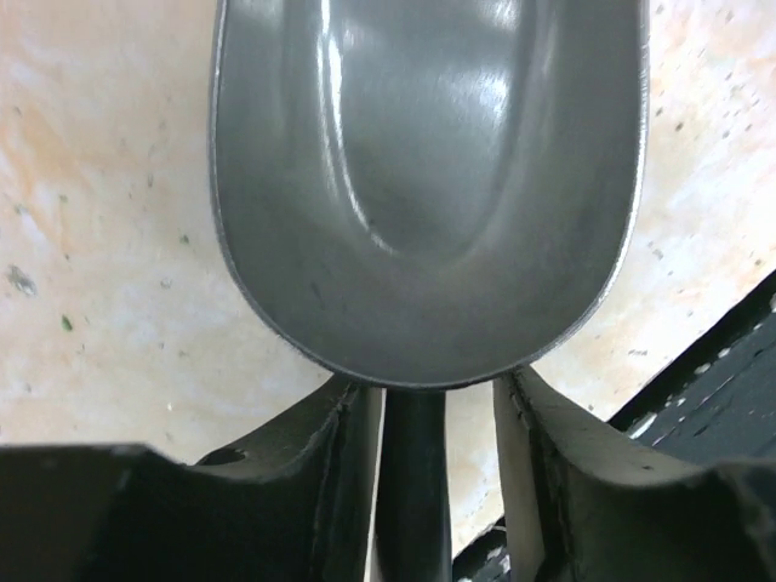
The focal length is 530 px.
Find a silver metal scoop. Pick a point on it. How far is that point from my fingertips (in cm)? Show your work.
Where the fingertips would meet: pixel (437, 359), depth ≈ 14.9 cm
Silver metal scoop: pixel (431, 124), depth ≈ 12.3 cm
Ahead = object depth − fingertip depth = 12.3 − 14.9 = -2.6 cm
Right of the fingertips ≈ -0.2 cm
Down from the fingertips ≈ -5.8 cm
Straight-line distance = √(ahead² + right² + down²) = √((-2.6)² + (-0.2)² + (-5.8)²) = 6.4 cm
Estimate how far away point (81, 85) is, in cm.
12.5
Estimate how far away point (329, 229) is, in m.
0.122
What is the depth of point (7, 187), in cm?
13.4
